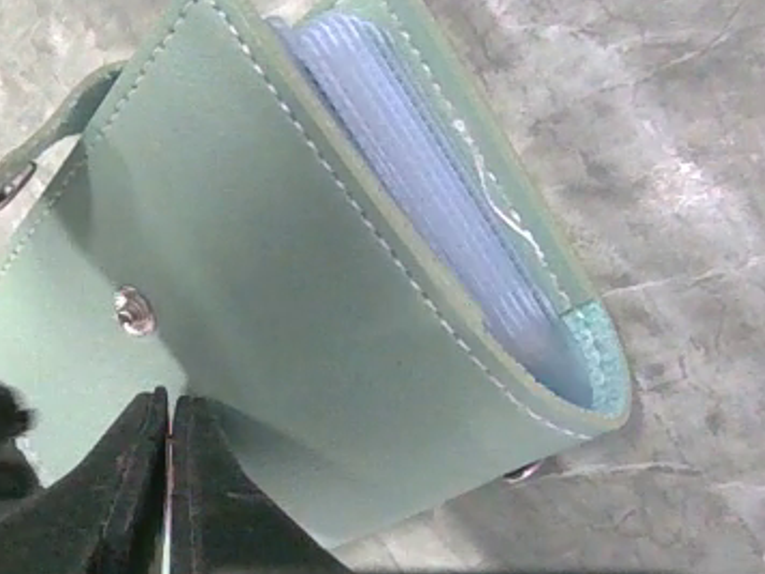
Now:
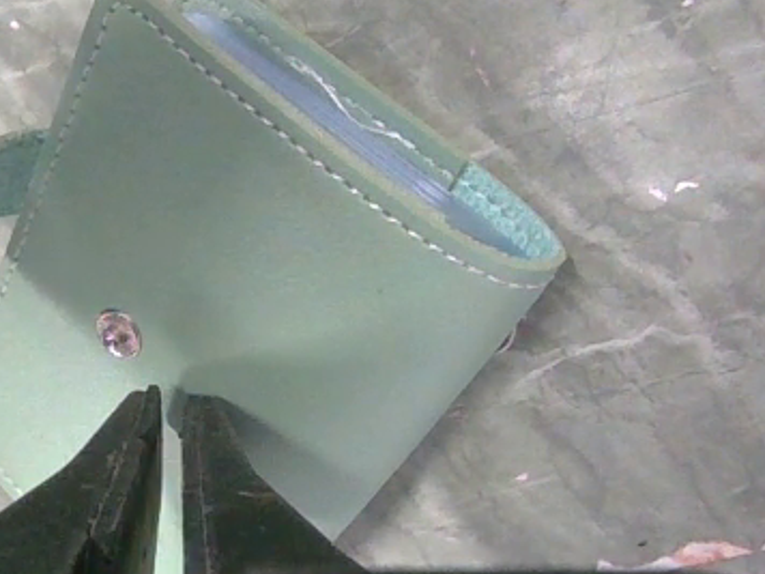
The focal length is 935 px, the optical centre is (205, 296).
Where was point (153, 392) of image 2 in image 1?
moved
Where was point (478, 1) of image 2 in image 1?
out of view
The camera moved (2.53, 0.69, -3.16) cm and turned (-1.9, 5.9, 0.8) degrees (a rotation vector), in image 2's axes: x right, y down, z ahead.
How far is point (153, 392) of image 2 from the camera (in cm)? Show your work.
In image 1: it moved, so can't triangulate
Depth: about 14.9 cm
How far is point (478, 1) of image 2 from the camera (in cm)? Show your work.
In image 1: out of view, so can't triangulate
Depth: about 13.1 cm
